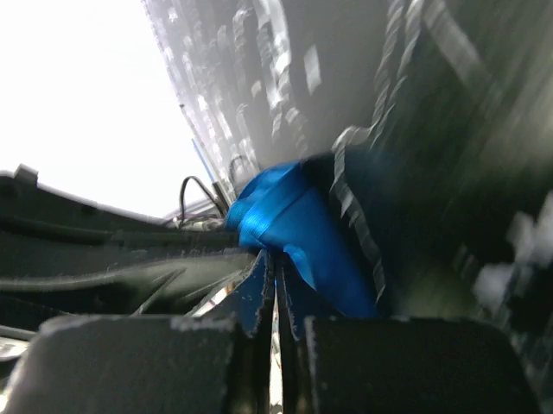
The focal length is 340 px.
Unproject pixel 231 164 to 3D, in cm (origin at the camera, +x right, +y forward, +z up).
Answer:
(-4.7, 32.5, 4.5)

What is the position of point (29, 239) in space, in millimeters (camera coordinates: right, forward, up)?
(-105, 141, -12)

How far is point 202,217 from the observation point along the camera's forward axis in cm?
85.8

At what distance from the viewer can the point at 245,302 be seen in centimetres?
8.6

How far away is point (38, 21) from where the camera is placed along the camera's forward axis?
46.3 cm

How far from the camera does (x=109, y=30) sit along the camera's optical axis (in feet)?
1.66

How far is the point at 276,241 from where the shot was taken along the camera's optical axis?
124mm

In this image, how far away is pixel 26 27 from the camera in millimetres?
462

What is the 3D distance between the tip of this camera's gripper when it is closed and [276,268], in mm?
32

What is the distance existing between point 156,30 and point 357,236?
469 mm

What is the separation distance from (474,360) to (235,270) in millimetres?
132

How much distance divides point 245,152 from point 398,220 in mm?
161

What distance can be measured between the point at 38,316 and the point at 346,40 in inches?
6.39

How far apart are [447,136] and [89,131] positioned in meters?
0.68

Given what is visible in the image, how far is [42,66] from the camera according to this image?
19.86 inches

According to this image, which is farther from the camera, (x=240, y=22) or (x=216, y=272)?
(x=216, y=272)

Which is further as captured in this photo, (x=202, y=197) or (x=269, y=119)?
(x=202, y=197)

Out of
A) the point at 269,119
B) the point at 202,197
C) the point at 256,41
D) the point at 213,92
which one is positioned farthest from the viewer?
the point at 202,197

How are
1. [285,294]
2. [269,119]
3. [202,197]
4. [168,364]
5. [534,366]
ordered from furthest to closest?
[202,197] > [269,119] > [285,294] > [534,366] > [168,364]

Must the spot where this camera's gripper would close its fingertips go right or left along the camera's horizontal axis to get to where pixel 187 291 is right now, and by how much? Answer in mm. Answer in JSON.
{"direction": "left", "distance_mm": 45}

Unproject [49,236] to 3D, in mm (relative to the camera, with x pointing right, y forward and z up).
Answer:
(-100, 145, -11)

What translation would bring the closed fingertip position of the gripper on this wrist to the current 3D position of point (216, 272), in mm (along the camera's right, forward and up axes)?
(-27, 6, -9)

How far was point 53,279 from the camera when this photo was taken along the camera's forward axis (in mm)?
136

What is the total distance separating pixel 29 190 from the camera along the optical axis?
0.15 meters

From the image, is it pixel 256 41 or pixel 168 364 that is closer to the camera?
pixel 168 364

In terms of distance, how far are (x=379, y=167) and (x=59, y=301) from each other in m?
0.15

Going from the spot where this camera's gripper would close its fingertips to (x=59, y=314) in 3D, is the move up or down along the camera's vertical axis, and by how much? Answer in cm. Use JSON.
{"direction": "down", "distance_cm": 2.7}
